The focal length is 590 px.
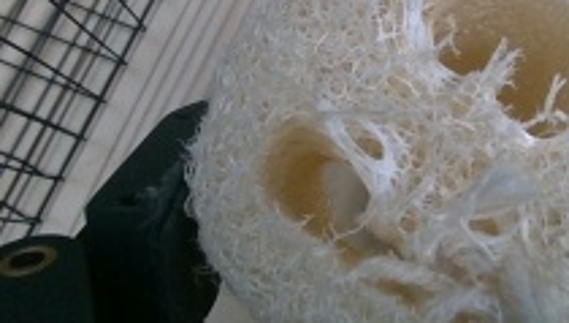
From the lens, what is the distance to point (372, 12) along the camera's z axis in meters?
0.070

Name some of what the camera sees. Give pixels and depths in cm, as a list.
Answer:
- loofah (445, 183): 6.5 cm

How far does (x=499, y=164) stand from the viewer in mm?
64

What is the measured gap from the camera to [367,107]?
68 millimetres

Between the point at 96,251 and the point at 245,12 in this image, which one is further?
the point at 245,12

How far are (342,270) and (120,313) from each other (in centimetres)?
2.9

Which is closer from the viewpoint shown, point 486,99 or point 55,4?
point 486,99

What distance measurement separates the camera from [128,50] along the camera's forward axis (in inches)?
7.72

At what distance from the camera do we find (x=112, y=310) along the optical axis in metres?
0.077

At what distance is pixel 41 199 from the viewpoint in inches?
7.57

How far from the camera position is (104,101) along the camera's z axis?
0.194 m

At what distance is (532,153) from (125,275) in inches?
1.95

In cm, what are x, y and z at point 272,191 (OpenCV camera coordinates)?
(-0.1, 0.3, 7.1)

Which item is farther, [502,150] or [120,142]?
[120,142]

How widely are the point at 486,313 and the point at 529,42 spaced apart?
0.116 feet

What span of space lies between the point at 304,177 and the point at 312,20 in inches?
0.76

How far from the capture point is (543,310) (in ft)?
0.199

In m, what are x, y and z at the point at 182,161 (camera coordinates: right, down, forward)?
(-0.013, 0.000, 0.081)
